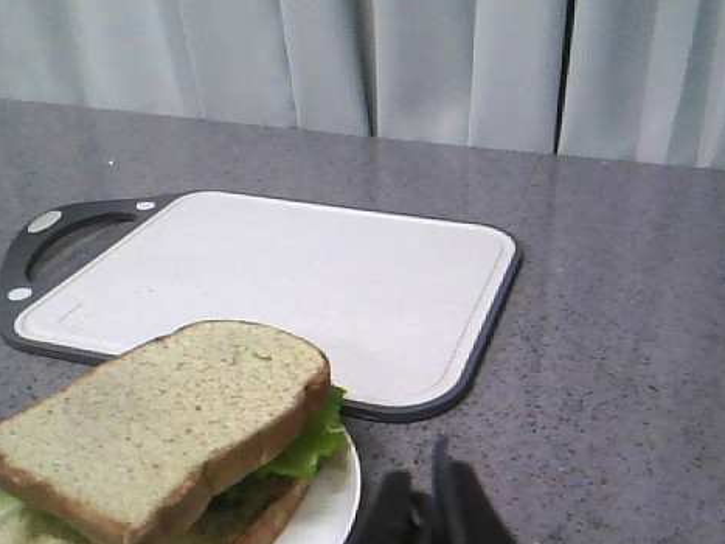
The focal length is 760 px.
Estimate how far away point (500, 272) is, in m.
0.56
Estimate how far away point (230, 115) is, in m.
0.85
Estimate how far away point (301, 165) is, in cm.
75.1
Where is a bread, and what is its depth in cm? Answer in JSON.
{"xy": [128, 453], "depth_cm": 32.0}
